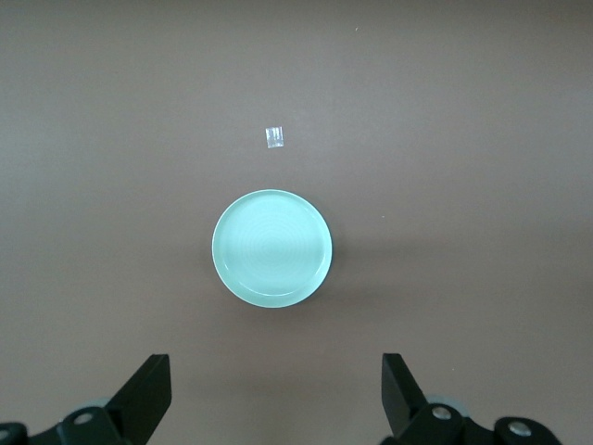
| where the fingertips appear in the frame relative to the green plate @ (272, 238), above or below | Below. |
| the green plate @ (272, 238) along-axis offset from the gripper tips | 40cm. |
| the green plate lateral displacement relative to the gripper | Left: 3cm. |
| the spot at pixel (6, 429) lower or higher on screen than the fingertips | Lower. |
